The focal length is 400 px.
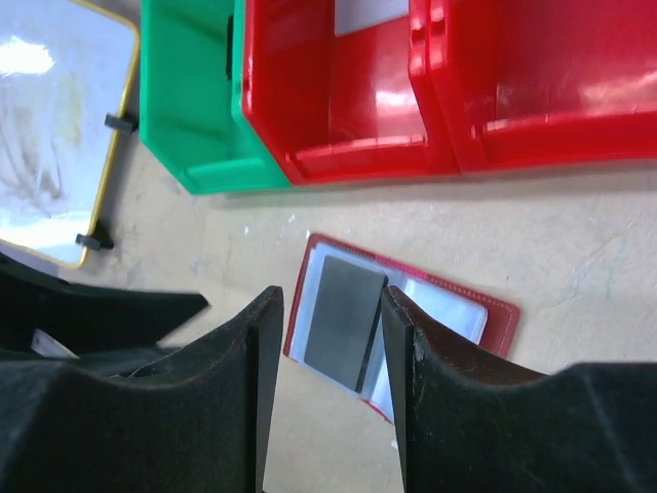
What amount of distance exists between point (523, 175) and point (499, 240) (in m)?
0.039

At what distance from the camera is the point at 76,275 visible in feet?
1.872

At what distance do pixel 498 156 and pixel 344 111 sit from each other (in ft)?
0.437

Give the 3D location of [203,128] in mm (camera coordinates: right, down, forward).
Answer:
(-116, -108, 353)

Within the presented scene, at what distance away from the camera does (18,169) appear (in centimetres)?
46.8

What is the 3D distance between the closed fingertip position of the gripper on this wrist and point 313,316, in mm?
153

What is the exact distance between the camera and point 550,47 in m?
0.215

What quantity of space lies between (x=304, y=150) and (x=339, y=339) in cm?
13.1

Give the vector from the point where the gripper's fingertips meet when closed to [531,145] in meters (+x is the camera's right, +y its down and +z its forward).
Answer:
(0.094, -0.066, 0.039)

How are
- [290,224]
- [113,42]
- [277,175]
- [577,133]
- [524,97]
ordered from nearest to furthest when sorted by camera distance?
[577,133], [524,97], [277,175], [290,224], [113,42]

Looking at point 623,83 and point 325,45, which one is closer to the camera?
point 623,83

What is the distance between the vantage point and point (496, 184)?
0.236m

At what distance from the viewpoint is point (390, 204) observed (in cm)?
27.7

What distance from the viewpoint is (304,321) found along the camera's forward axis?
0.306 m

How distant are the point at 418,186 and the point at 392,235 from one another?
0.037m

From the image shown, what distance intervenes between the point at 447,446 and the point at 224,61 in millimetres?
382

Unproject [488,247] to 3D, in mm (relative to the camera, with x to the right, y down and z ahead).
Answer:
(91, -3, 239)

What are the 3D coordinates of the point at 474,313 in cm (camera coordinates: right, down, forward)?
(7.8, 3.5, 22.5)

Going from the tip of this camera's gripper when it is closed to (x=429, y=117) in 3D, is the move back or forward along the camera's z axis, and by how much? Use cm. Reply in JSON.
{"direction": "forward", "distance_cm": 4.6}

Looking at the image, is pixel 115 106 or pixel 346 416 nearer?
pixel 346 416

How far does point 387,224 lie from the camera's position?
10.97 inches

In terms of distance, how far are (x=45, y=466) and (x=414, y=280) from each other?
9.34 inches

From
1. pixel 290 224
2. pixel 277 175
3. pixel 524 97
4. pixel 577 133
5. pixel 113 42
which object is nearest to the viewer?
pixel 577 133

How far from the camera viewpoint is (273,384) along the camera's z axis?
124 millimetres

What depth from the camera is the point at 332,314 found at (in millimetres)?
288

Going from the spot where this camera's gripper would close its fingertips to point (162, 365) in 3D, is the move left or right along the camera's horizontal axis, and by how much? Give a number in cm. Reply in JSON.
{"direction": "left", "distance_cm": 3.3}
